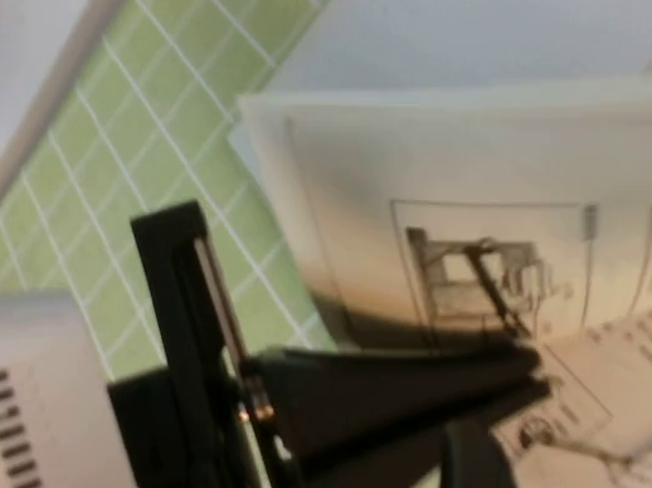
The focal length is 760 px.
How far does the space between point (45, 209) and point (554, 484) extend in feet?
1.361

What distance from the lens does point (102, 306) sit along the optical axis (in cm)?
47.3

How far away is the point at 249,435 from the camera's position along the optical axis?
0.182 meters

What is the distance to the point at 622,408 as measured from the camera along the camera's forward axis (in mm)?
251

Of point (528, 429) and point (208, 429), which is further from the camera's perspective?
point (528, 429)

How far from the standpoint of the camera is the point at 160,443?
16.6 centimetres

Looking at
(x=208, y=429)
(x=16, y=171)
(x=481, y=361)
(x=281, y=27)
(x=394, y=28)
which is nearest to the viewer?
(x=208, y=429)

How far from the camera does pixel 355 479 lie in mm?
182

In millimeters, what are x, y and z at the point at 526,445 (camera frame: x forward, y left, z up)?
(265, -69, -70)

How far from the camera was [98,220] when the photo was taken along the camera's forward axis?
50.1 centimetres

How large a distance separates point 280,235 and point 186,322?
224mm

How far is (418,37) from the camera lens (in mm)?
361

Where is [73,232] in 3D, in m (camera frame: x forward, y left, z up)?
(0.515, 0.172, 0.008)

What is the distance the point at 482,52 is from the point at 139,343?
249 millimetres

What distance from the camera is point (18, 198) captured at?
57.6 centimetres

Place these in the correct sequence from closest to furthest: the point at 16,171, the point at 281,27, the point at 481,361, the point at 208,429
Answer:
the point at 208,429 → the point at 481,361 → the point at 281,27 → the point at 16,171

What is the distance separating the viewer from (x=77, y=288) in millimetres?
496

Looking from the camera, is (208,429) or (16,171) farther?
(16,171)

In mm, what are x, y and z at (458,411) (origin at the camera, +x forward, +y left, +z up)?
(195, -34, -43)

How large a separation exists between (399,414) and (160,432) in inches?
2.29

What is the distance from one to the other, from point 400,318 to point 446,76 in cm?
16.7

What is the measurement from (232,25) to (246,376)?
33.5 cm

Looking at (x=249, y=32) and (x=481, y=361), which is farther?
(x=249, y=32)
